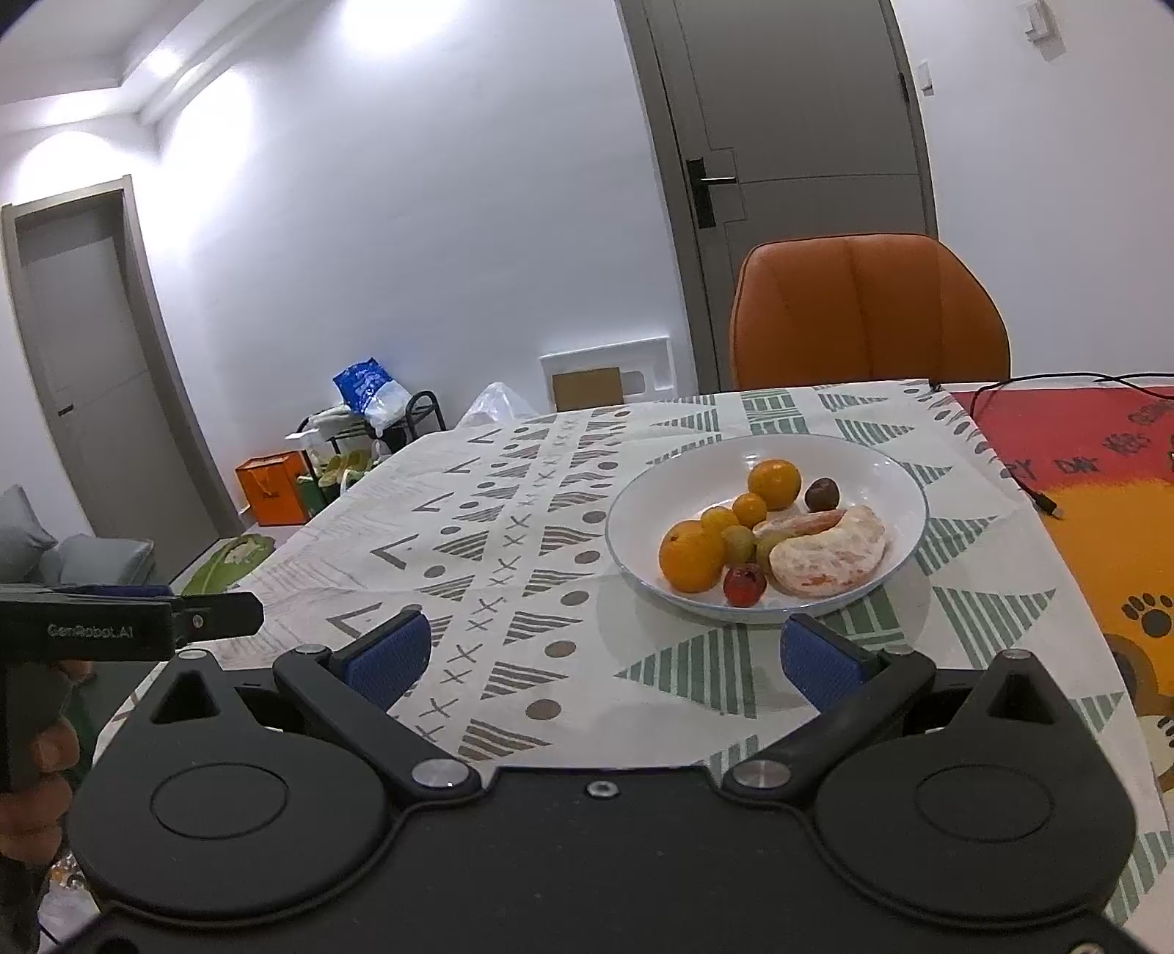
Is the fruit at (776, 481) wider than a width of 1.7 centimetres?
Yes.
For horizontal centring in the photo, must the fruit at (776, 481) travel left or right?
Left.
